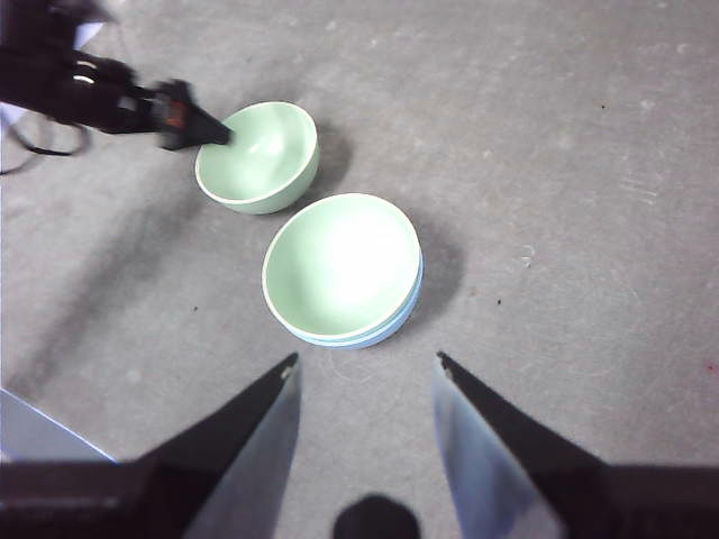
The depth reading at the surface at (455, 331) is 0.437 meters.
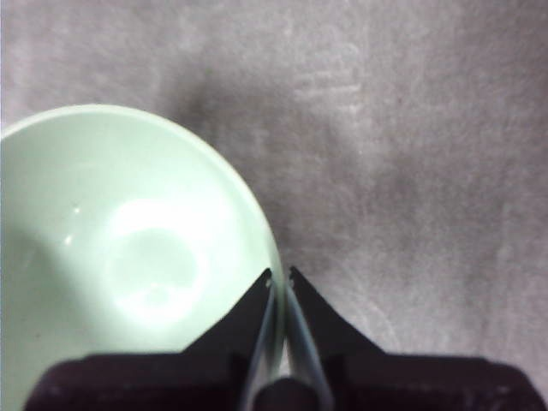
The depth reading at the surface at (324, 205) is 0.182 meters.
